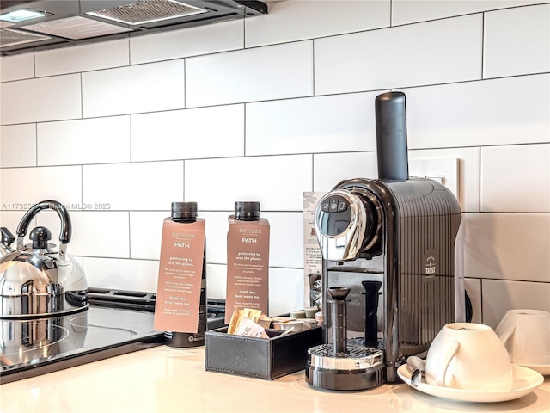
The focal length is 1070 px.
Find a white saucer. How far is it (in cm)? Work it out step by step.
Pixel: (462, 395)
Opposite edges: (404, 381), (541, 383)
Size in the image = sqrt((541 - 404)^2 + (383 - 381)^2) = 137 px
Actual size ≈ 15.3 cm
Distance from the camera = focal length * actual size / size in the image = 1070 * 15.3 / 137 = 119.5 cm
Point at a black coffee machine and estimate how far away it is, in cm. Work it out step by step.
Pixel: (383, 265)
Opposite edges: (365, 386), (404, 95)
Size in the image = sqrt((404 - 365)^2 + (386 - 95)^2) = 294 px
Actual size ≈ 34.8 cm
Distance from the camera = focal length * actual size / size in the image = 1070 * 34.8 / 294 = 126.7 cm
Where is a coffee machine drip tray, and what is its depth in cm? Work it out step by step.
Pixel: (345, 367)
Opposite edges: (306, 366), (383, 369)
Size in the image = sqrt((383 - 306)^2 + (369 - 366)^2) = 77 px
Actual size ≈ 8.9 cm
Distance from the camera = focal length * actual size / size in the image = 1070 * 8.9 / 77 = 123.7 cm
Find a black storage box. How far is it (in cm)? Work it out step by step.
Pixel: (259, 353)
Opposite edges: (205, 355), (320, 342)
Size in the image = sqrt((320 - 205)^2 + (355 - 342)^2) = 116 px
Actual size ≈ 14.1 cm
Distance from the camera = focal length * actual size / size in the image = 1070 * 14.1 / 116 = 130.1 cm
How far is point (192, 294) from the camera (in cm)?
144.2
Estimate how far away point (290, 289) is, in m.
1.653
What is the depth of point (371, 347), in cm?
126.8
